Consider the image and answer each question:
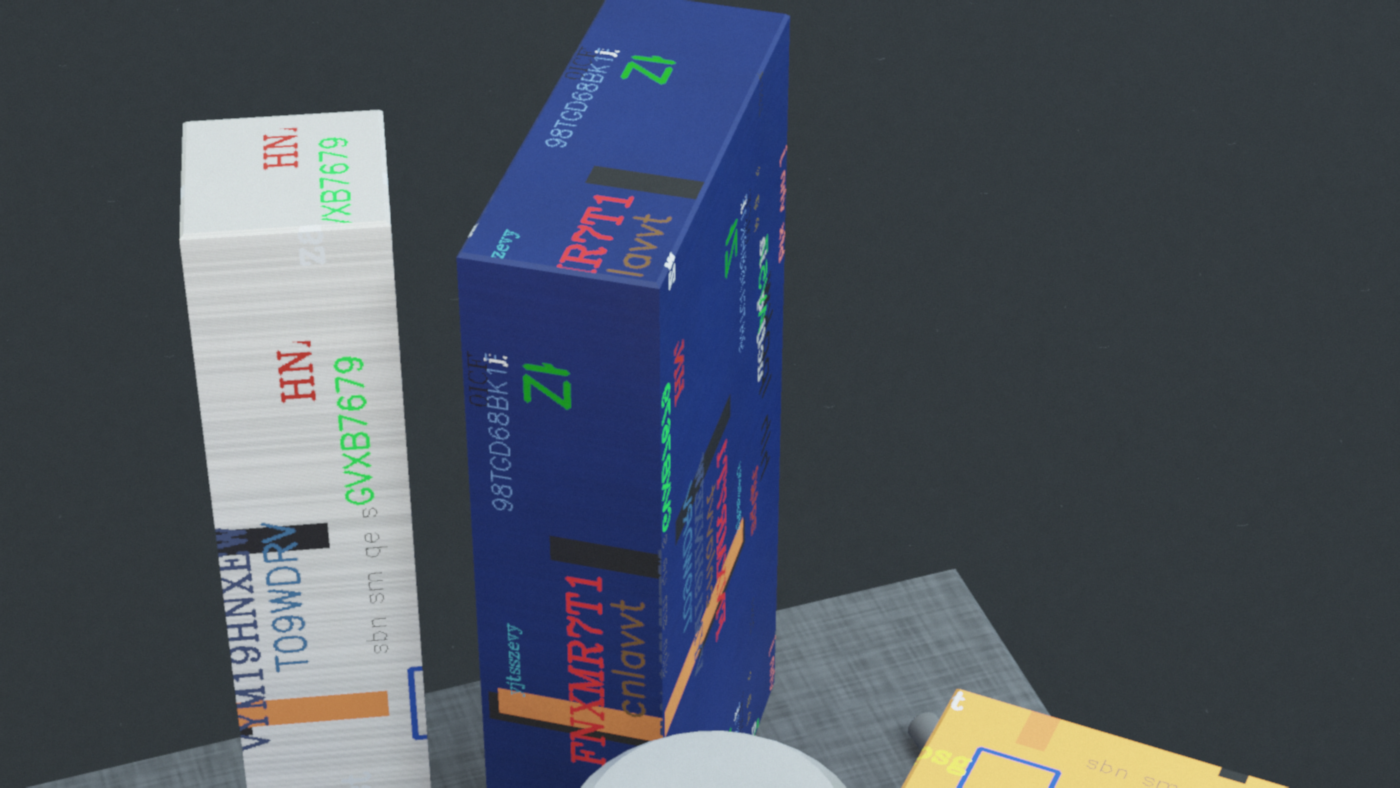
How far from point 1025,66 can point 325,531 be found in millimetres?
2186

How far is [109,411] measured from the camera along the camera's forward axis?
2.33 meters

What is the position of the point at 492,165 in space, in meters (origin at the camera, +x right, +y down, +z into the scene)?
(-0.178, -0.196, 2.608)

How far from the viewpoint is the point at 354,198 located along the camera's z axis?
573 millimetres

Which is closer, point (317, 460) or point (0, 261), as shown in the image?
point (317, 460)

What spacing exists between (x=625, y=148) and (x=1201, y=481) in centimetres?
172.4

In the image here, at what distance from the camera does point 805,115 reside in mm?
2673

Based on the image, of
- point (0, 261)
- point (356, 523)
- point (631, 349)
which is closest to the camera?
point (631, 349)

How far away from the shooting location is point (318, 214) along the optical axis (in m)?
0.57

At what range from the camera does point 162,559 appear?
2192 millimetres

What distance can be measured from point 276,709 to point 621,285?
0.458 ft

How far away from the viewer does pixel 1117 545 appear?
2207mm

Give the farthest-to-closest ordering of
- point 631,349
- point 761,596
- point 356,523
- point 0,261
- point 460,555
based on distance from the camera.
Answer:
1. point 0,261
2. point 460,555
3. point 761,596
4. point 356,523
5. point 631,349

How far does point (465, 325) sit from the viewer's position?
1.874 feet

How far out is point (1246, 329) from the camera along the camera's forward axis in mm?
2420

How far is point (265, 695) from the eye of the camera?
63.4 cm

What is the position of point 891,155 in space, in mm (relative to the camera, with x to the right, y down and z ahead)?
(165, -206, 2622)

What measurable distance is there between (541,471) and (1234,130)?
2140mm

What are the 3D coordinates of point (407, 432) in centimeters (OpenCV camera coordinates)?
(-22.3, 2.9, 231.1)

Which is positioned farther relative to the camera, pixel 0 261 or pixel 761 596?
pixel 0 261

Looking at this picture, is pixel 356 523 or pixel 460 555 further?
pixel 460 555

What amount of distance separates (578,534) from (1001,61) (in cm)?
219.7

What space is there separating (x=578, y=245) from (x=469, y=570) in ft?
5.36
